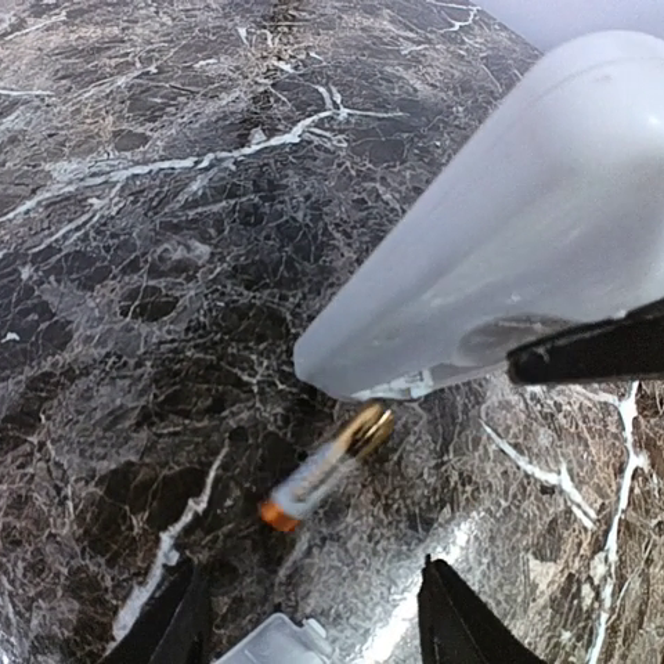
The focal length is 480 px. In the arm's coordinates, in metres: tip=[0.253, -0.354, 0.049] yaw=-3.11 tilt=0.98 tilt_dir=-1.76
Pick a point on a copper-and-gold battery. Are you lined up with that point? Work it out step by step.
Copper-and-gold battery: at (299, 494)
Spot straight below the gripper: (275, 585)
Error right in the picture ≈ 0.004 m
Error up in the picture ≈ 0.026 m
Picture right, in the arm's axes = (cos(yaw), sin(yaw)) = (cos(-3.11), sin(-3.11)) = (-1.000, -0.032)
Picture up, in the arm's axes = (-sin(yaw), cos(yaw)) = (0.032, -1.000)
Move = error right * picture right + error up * picture up = 0.004 * (-1.000, -0.032) + 0.026 * (0.032, -1.000) = (-0.003, -0.026) m
New position = tip + move = (0.253, -0.354) + (-0.003, -0.026) = (0.250, -0.380) m
Length of the move = sqrt((-0.003)^2 + (-0.026)^2) = 0.026 m
Lined up (within 0.02 m)? 0.026 >= 0.02, so no
